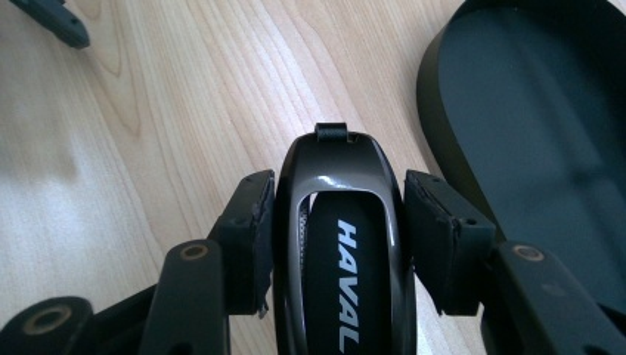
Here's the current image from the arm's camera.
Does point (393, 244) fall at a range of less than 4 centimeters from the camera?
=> no
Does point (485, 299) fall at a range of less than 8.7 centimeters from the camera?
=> yes
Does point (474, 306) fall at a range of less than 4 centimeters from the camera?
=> no
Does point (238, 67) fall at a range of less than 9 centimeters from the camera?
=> no
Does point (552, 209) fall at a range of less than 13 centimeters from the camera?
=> no
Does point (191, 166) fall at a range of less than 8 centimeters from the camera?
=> no
